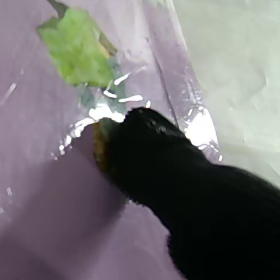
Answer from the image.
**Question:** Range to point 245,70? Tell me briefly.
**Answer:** Depth: 68.0 centimetres.

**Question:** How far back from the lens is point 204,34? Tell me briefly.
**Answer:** 65.7 centimetres from the camera.

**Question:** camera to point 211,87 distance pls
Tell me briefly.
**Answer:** Around 63.7 centimetres.

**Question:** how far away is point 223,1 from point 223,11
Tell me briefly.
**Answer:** That's roughly 2.3 centimetres.

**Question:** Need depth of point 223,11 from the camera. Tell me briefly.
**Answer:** Roughly 69.2 centimetres.

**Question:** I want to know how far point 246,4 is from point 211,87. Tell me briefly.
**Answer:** They're about 20.7 centimetres apart.

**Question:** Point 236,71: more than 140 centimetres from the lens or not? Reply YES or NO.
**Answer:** NO

